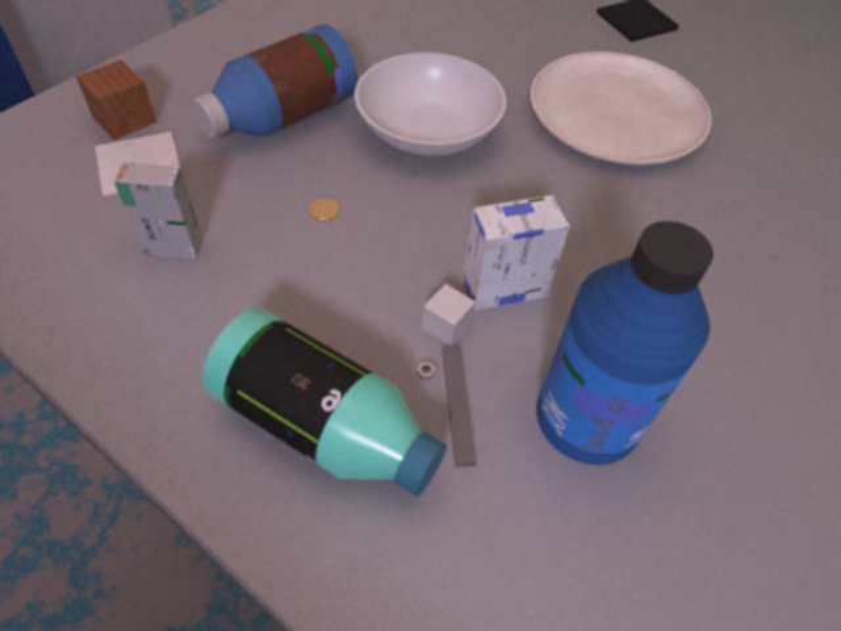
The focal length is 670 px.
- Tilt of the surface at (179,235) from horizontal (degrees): 90
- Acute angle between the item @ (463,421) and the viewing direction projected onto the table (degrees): 8
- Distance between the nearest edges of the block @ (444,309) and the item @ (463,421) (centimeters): 0.3
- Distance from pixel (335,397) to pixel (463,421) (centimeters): 8.7
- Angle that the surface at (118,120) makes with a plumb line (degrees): 0
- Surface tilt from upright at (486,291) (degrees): 0
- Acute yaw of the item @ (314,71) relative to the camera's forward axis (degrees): 45
